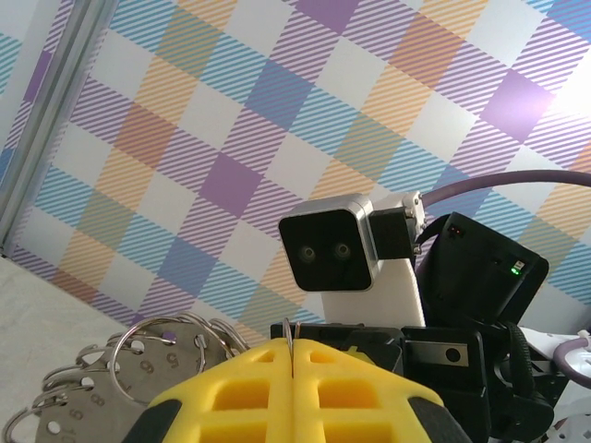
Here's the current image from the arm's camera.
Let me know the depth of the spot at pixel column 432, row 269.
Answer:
Maybe 9.1in.
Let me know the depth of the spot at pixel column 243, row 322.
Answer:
Maybe 27.1in.
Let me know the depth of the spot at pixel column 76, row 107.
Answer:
Maybe 25.3in.
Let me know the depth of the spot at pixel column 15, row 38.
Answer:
Maybe 20.6in.
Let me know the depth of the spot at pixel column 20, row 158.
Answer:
Maybe 24.8in.
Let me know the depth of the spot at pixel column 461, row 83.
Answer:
Maybe 23.2in.
